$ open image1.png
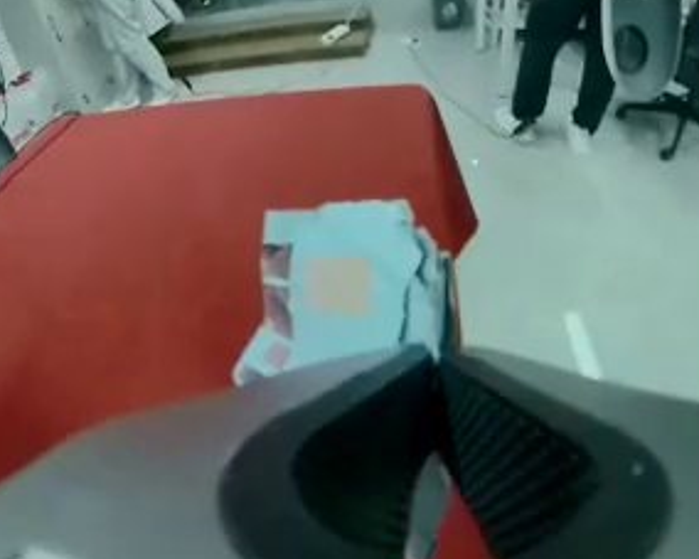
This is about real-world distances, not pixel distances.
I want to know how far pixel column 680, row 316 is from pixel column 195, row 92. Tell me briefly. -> approx 2.857m
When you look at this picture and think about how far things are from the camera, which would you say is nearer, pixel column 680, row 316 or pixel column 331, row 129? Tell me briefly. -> Pixel column 331, row 129, by the look of it.
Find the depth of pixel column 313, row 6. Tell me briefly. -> Its depth is about 2.528m.
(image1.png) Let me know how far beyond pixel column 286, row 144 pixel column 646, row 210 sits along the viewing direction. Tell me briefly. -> by 0.754m
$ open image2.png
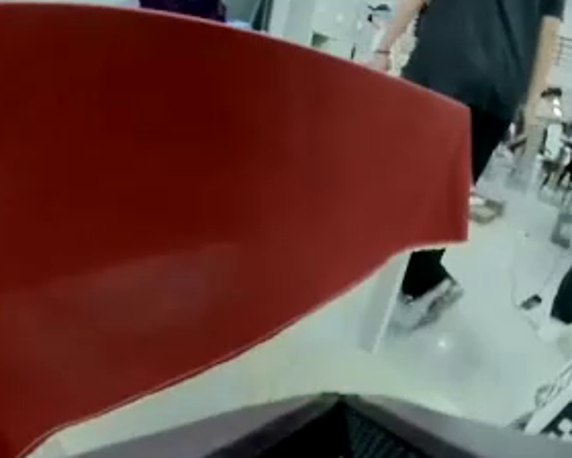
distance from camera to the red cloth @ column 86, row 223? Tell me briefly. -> Approximately 0.178m.
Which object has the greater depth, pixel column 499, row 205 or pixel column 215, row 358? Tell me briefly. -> That would be pixel column 499, row 205.
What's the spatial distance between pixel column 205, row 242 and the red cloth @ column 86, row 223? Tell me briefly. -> That's roughly 0.087m.
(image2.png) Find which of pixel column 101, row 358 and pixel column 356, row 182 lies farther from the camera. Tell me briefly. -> Pixel column 356, row 182.
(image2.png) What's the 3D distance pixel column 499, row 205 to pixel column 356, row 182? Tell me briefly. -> Approximately 2.939m.
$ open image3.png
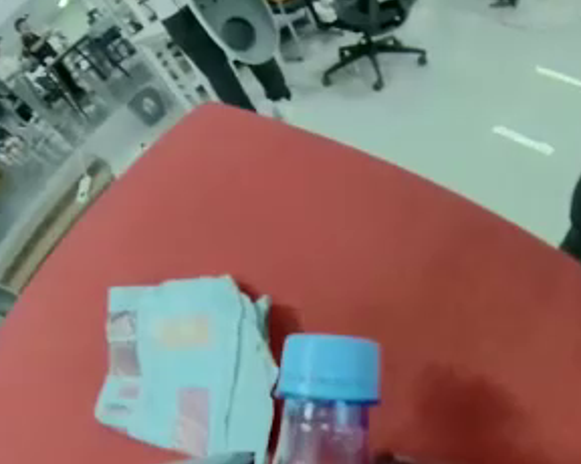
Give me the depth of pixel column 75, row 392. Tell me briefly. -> I'd estimate 0.214m.
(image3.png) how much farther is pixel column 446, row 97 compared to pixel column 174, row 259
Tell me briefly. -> The gap is 1.263m.
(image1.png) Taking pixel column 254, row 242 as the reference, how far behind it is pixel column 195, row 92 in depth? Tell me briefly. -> 1.975m.
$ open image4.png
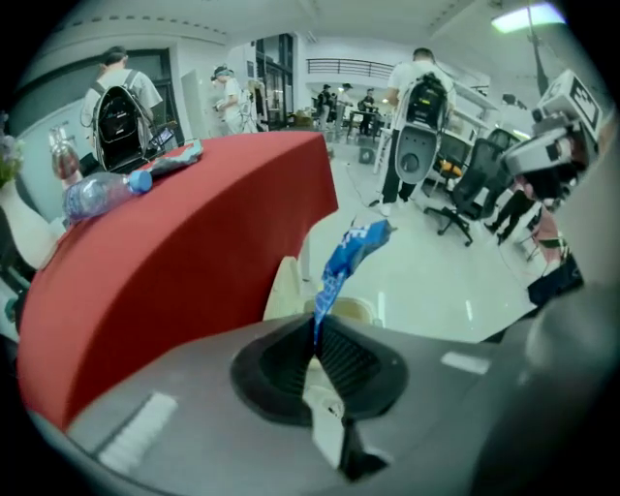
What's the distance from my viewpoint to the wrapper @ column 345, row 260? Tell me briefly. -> Approximately 0.095m.
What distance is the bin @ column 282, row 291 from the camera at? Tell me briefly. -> Maybe 0.238m.
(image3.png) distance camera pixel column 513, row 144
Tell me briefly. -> The depth is 1.195m.
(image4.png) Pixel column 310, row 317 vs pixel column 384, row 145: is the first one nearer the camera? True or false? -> True.
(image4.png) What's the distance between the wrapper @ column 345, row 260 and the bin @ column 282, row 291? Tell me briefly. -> Approximately 0.175m.
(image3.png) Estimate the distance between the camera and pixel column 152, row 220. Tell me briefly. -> Maybe 0.306m.
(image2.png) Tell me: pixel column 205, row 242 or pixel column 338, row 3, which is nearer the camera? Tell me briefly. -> pixel column 205, row 242
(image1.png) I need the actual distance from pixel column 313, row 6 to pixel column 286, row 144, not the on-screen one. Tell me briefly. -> 2.997m
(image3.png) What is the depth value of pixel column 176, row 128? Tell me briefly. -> Pixel column 176, row 128 sits about 0.420m away.
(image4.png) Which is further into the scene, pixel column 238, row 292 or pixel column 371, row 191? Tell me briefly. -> Pixel column 371, row 191 is further.
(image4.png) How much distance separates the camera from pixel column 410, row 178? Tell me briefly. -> Close to 1.097m.
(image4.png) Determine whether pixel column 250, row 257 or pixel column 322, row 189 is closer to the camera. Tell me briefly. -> Pixel column 250, row 257, it seems.
